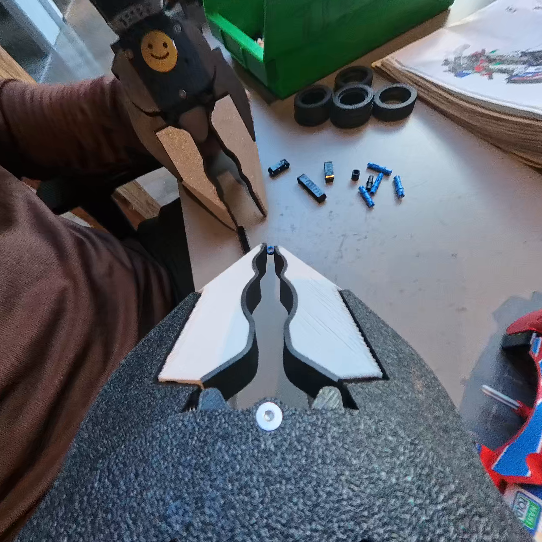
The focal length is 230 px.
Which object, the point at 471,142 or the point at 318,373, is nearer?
the point at 318,373

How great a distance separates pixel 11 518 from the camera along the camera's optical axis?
0.158 meters

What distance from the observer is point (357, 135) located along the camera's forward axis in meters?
0.248

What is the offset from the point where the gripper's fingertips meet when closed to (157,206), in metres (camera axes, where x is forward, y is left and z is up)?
(0.876, 0.511, 0.278)

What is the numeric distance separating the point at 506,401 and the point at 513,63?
0.310 meters

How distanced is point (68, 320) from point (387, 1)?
47.1cm

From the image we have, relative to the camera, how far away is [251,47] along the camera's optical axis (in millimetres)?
271

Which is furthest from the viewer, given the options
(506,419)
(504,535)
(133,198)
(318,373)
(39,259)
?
(133,198)

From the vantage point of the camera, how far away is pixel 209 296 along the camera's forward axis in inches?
3.67

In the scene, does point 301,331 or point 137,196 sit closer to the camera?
point 301,331

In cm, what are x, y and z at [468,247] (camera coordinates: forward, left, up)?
(17.6, -15.3, 1.8)

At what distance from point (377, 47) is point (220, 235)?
334 millimetres

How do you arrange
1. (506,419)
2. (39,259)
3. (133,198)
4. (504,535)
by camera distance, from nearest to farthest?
(504,535), (506,419), (39,259), (133,198)

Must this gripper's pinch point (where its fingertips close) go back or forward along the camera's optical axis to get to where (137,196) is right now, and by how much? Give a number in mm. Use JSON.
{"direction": "forward", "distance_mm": 742}

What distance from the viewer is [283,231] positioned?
21.8cm

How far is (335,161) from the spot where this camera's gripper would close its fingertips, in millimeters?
151

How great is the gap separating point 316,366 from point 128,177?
42.5 cm

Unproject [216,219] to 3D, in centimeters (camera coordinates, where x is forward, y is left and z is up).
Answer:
(24.2, 5.8, 5.5)

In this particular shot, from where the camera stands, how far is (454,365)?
0.148 m

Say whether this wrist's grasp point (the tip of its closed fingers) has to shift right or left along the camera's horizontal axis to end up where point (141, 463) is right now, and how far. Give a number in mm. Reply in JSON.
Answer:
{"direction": "left", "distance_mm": 25}

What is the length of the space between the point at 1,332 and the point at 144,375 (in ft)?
0.612

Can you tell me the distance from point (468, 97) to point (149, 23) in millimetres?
275

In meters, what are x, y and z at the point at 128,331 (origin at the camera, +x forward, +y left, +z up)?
(0.222, 0.139, -0.059)

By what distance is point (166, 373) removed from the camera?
0.064 metres

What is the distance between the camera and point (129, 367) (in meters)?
0.066

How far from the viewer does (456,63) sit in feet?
0.790

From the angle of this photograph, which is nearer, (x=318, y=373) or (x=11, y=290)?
(x=318, y=373)
